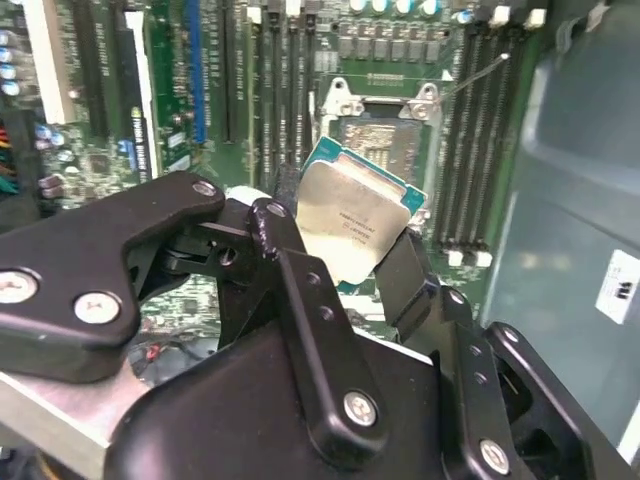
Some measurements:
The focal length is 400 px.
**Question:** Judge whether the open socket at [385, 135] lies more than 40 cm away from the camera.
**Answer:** no

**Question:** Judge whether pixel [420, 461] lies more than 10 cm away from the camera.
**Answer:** no

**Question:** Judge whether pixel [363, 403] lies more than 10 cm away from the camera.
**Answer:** no

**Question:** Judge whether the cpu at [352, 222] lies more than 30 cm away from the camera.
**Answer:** no

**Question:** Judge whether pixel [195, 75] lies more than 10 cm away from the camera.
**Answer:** yes

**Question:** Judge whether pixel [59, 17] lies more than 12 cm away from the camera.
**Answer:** yes

